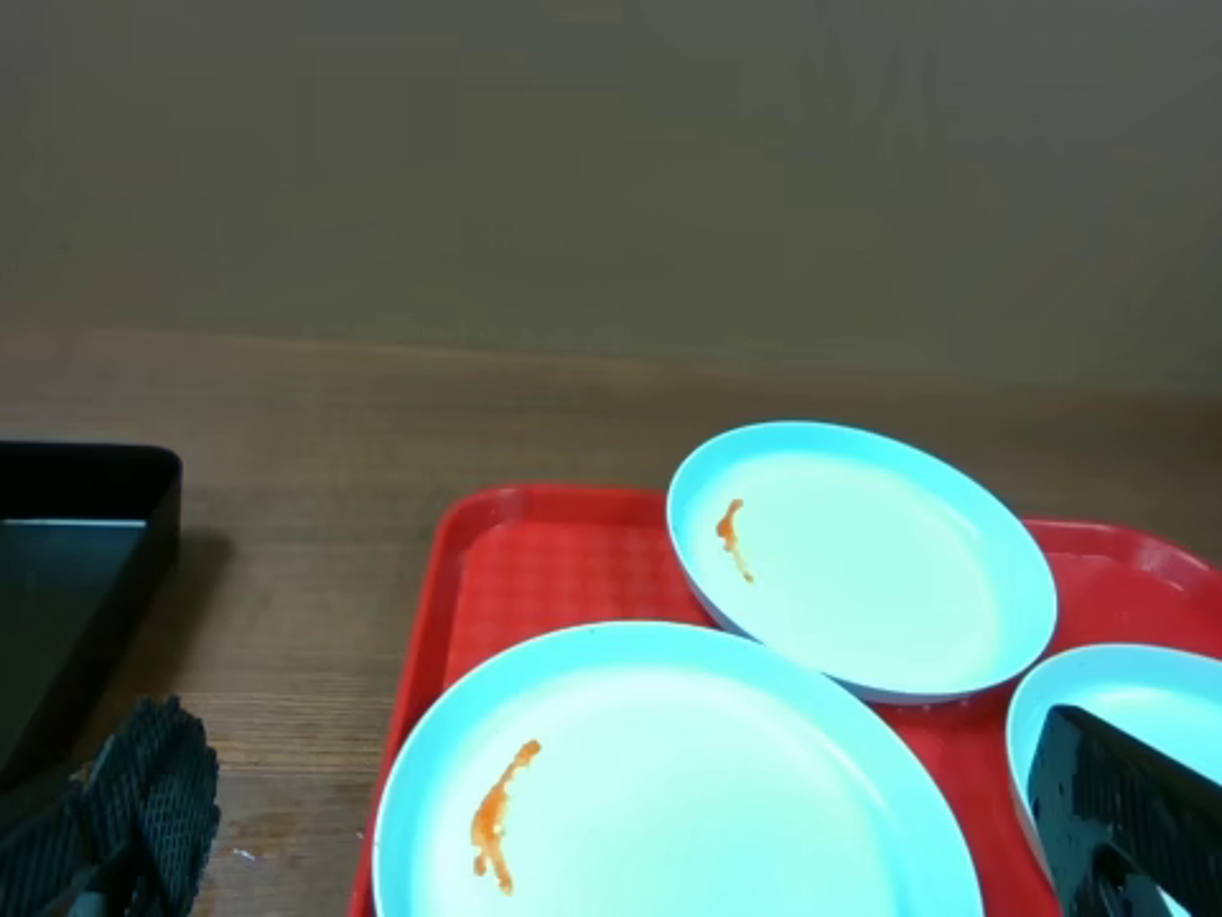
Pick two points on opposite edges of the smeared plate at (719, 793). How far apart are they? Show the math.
Actual size: about 18.1 cm
Edge pixels: (393, 769), (922, 769)
Size in pixels = 922 - 393 = 529 px
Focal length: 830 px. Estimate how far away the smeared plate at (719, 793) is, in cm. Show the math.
Depth = focal length * actual size / size in pixels = 830 * 18.1 / 529 = 28.4 cm
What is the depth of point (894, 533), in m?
0.438
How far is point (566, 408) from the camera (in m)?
0.546
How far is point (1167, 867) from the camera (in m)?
0.072
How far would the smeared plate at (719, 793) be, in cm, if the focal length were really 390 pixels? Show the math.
Depth = focal length * actual size / size in pixels = 390 * 18.1 / 529 = 13.3 cm
